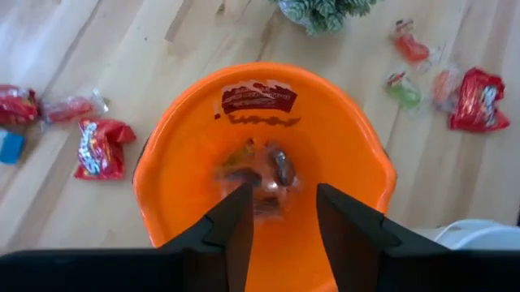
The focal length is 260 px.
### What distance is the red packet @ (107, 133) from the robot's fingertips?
24.0 cm.

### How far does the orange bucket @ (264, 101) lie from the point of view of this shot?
22.4 cm.

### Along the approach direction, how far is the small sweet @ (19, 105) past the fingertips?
17.1 cm.

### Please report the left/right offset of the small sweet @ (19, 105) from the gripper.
Left by 26.3 cm.

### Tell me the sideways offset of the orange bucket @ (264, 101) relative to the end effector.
Left by 0.9 cm.

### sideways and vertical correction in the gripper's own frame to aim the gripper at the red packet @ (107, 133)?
Left by 17.2 cm, then down by 2.3 cm.

